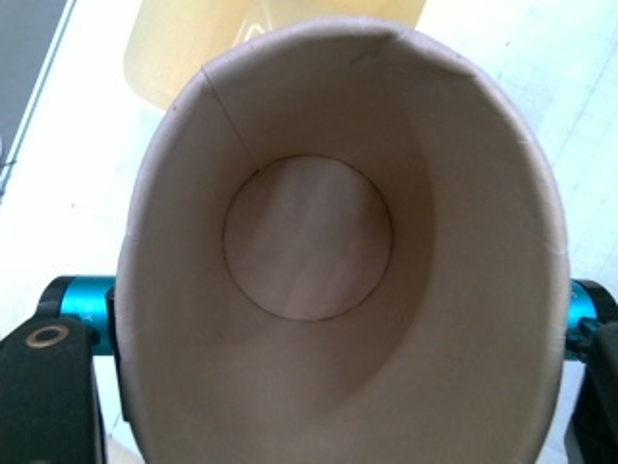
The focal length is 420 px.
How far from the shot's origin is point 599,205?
0.362 metres

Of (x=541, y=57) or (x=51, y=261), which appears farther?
(x=51, y=261)

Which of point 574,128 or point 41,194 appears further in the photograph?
point 41,194

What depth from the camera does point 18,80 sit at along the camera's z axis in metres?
1.096

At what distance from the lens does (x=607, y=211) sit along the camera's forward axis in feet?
1.187

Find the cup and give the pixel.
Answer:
(337,261)

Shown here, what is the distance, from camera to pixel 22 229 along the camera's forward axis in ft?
1.335

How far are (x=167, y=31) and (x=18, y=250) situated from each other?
0.956 feet

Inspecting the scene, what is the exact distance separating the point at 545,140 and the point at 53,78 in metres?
0.466

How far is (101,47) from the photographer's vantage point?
40.0 cm

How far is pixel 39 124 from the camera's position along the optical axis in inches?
16.04

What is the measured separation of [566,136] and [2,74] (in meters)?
1.349

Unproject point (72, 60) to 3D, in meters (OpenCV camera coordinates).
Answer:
(-0.240, -0.173, 0.404)

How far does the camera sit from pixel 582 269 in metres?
0.364

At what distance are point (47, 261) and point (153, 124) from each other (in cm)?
17.8

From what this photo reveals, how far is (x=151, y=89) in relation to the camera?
0.267 m

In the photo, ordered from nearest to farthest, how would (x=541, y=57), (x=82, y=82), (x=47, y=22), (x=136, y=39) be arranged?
(x=136, y=39) < (x=541, y=57) < (x=82, y=82) < (x=47, y=22)

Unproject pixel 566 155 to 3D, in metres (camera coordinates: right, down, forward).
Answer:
(0.211, -0.063, 0.363)
